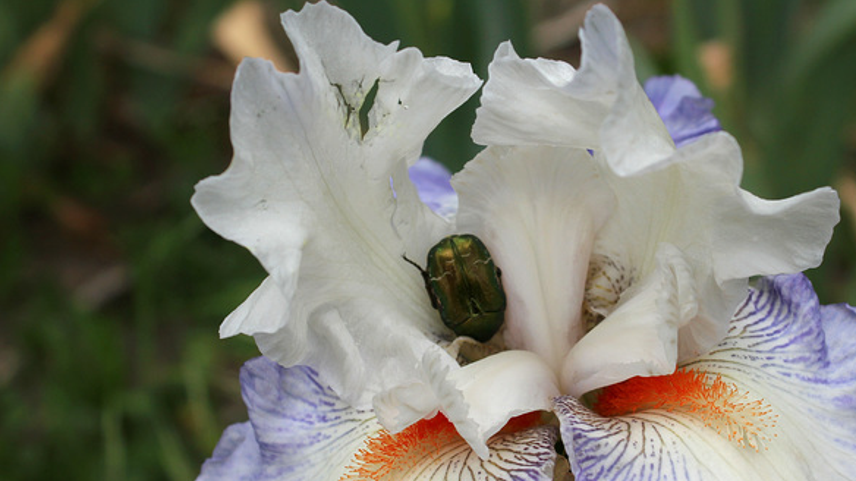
(1) distance camera the beetle shell seen at (465,286)
Solution: 23.7 centimeters.
(2) Give the depth of the surface at (548,267) relative to the camera.
Solution: 23.9 centimeters.
(3) What's the straight distance from the iris flower seen at (559,384) over to the beetle shell seen at (465,286)?
Solution: 2.4 centimeters.
(4) what is distance of the iris flower seen at (559,384) to the camera
Solution: 23.9 centimeters.
(5) Say the depth of the surface at (336,147).
Solution: 22.4 centimeters.
(6) What is the true 3D distance from the surface at (336,147) to the surface at (601,345)?
Solution: 5.6 centimeters.
(7) i need the depth for the surface at (254,88)
Solution: 21.5 centimeters.
(8) I want to know how far the surface at (601,345) is from the camera.
Solution: 23.0 centimeters.
